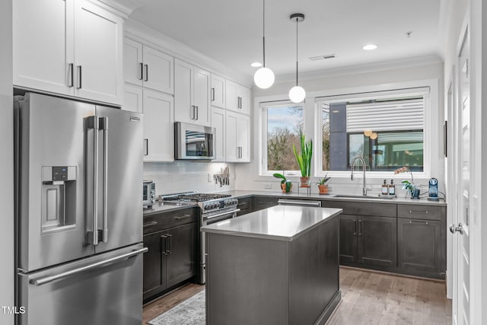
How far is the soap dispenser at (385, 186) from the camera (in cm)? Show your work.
Endpoints: (385, 179), (384, 195)
Real size ≈ 21.0 cm
Apparent size = √((385 - 384)² + (195 - 179)²) = 16 px
Focal length ≈ 350 px
Depth = focal length × real size / apparent size = 350 × 21.0 / 16 = 459.4 cm
